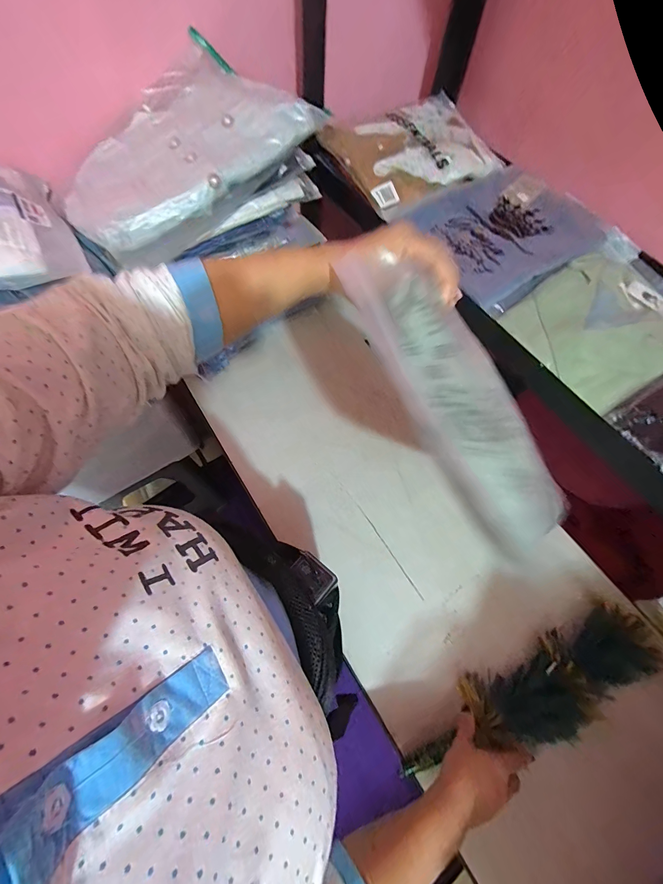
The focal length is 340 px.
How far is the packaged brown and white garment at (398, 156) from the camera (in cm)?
73.2
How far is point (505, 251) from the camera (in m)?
0.658
